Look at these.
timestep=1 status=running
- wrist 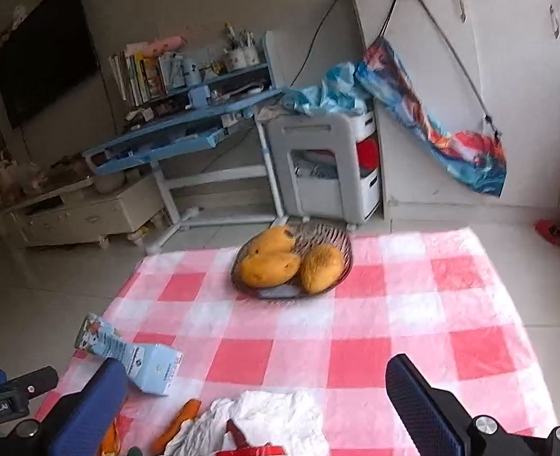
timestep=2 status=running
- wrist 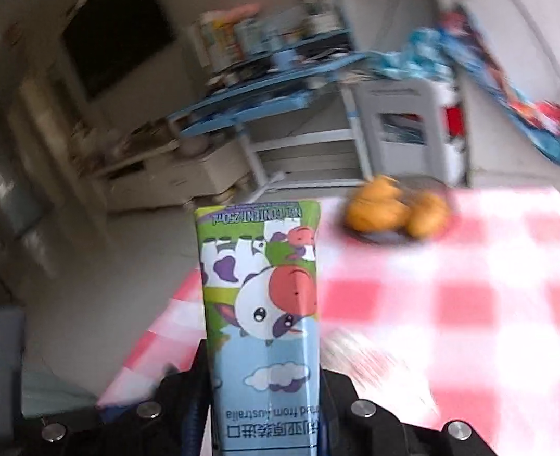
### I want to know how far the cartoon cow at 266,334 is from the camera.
I'd say 0.08 metres.

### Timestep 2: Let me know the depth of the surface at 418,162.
1.13 metres.

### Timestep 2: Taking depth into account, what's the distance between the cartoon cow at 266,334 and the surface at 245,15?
Somewhere around 1.62 metres.

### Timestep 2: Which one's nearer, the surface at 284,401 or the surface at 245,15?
The surface at 284,401 is nearer the lens.

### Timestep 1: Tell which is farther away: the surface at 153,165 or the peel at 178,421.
The surface at 153,165 sits farther back.

